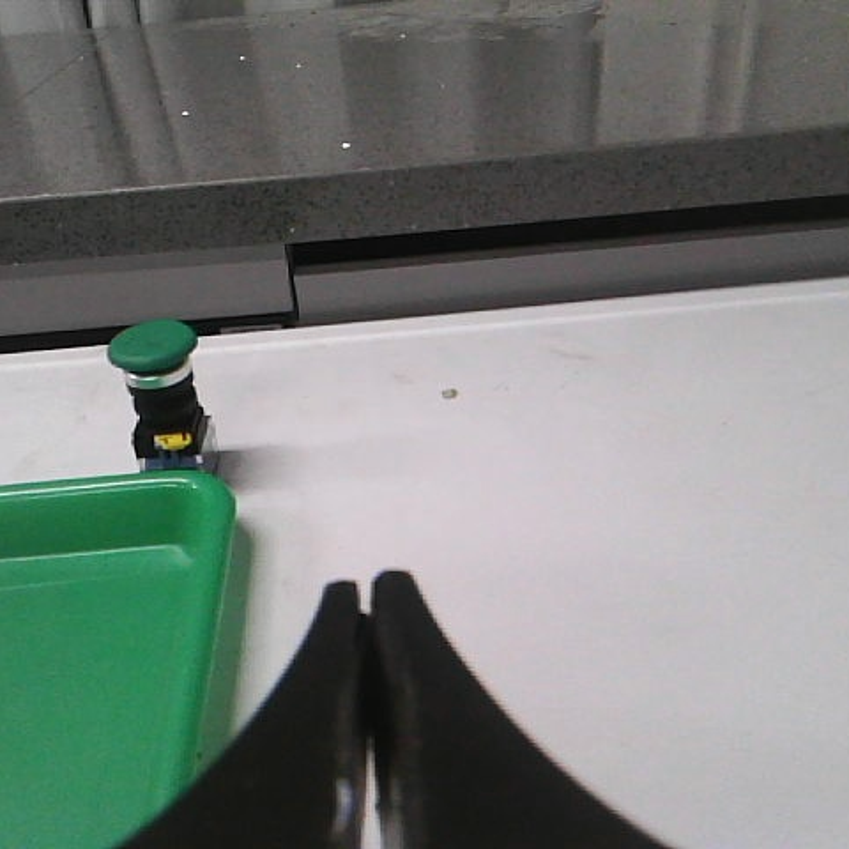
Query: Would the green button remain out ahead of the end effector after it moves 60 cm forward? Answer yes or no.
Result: no
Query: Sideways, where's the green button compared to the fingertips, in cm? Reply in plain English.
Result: Measured left/right from the fingertips, the green button sits 9.5 cm left.
